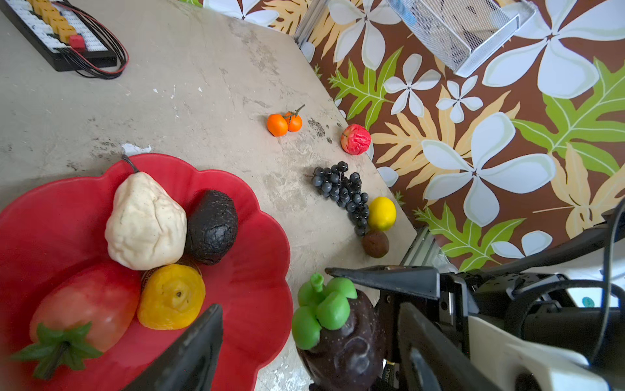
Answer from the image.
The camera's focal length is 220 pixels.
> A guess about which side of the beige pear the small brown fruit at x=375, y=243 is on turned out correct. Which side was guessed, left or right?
right
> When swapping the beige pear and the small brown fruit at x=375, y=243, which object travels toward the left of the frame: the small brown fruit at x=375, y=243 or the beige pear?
the small brown fruit
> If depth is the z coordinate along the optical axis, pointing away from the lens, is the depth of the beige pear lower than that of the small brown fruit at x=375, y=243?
yes
